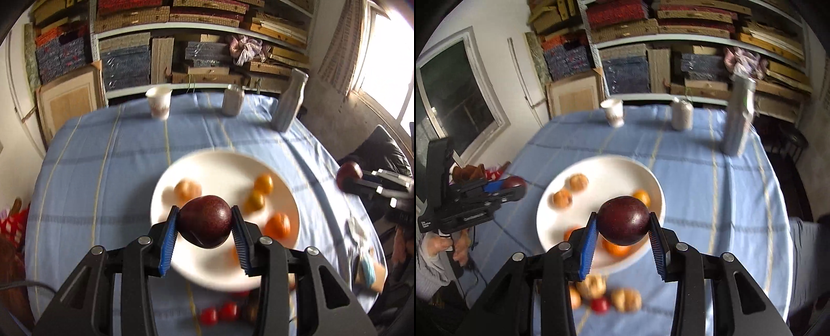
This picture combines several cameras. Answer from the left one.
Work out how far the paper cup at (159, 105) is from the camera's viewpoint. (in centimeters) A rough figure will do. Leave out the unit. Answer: 41
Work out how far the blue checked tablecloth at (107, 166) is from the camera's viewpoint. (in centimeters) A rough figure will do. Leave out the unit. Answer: 31
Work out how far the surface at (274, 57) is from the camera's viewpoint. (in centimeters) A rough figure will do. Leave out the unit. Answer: 104
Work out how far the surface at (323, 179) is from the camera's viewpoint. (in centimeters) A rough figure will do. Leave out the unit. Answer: 36
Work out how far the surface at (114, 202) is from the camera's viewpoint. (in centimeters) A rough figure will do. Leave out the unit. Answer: 26
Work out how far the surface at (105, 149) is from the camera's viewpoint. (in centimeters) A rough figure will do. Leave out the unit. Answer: 35
